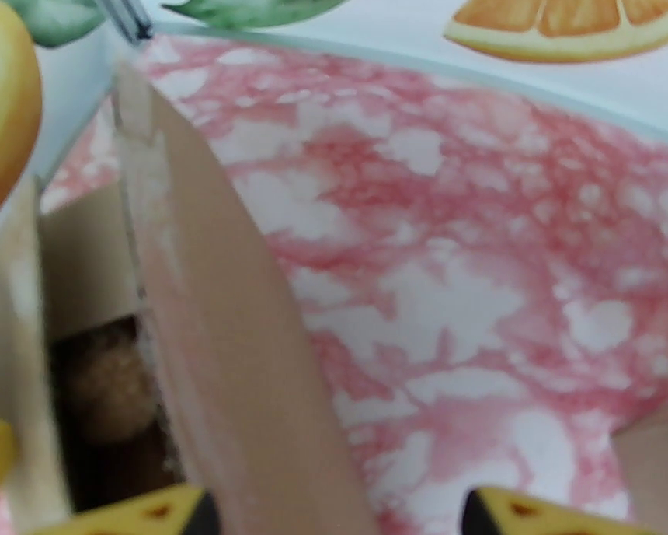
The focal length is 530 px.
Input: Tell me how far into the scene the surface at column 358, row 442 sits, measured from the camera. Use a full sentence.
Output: The image puts the surface at column 358, row 442 at a depth of 12.4 inches.
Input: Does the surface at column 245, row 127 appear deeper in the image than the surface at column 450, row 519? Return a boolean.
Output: True
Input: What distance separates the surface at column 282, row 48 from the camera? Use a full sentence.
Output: In this image, the depth of the surface at column 282, row 48 is roughly 18.4 inches.
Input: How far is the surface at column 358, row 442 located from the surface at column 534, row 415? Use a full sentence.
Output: The estimated distance from the surface at column 534, row 415 to the surface at column 358, row 442 is 4.4 inches.
